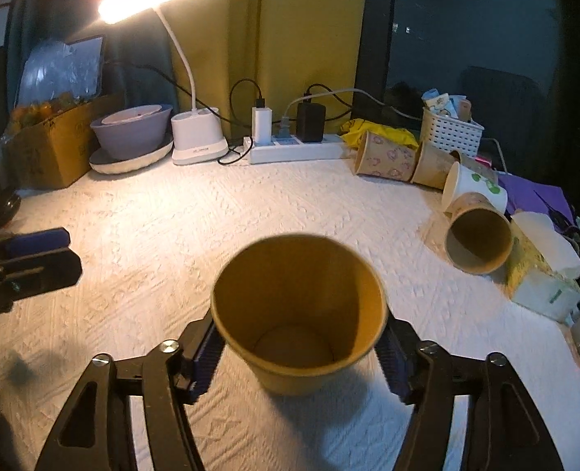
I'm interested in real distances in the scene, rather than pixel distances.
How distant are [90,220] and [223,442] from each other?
0.30 metres

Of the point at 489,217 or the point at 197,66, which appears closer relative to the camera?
the point at 489,217

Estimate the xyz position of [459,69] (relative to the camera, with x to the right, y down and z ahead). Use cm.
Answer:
(41.3, -40.9, 41.4)

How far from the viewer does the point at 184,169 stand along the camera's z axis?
367 mm

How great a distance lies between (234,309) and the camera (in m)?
0.11

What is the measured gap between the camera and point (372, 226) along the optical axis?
0.27 metres

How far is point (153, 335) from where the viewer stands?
0.511 feet

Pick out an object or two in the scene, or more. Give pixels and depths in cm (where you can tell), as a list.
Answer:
- tissue box [544, 266]
- white textured cloth [179, 216]: 27.0 cm
- brown paper cup [298, 319]: 14.8 cm

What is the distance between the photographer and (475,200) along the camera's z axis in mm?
208

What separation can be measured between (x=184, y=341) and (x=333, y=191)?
28.3 cm

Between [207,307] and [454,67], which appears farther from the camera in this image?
[454,67]

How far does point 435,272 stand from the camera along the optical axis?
0.692 ft

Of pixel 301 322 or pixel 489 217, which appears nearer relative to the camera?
pixel 301 322

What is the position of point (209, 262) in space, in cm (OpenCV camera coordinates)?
(-7.2, 2.4, 21.7)

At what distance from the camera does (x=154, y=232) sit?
245 millimetres

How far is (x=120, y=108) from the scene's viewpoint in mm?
429

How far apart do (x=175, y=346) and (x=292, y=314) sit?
8.3 centimetres

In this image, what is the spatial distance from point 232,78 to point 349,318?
441 millimetres
